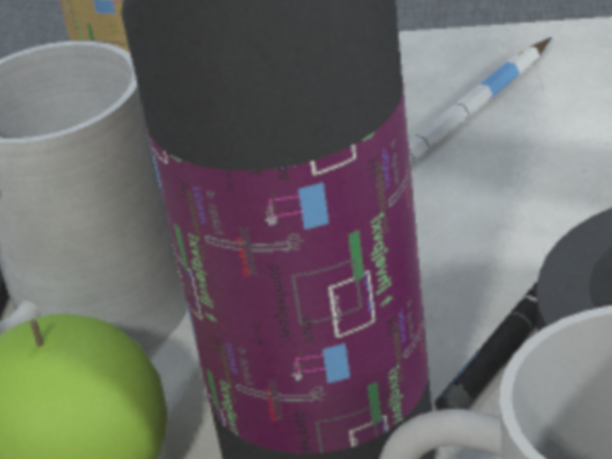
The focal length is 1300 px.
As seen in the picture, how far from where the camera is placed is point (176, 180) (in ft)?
1.220

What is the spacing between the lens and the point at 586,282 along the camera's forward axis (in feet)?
1.509

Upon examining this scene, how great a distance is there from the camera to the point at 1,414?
0.422 metres

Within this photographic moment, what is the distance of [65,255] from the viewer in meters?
0.493

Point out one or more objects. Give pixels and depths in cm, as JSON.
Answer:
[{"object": "mug", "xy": [60, 195], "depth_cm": 47.7}, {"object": "pen", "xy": [491, 354], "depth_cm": 49.1}]
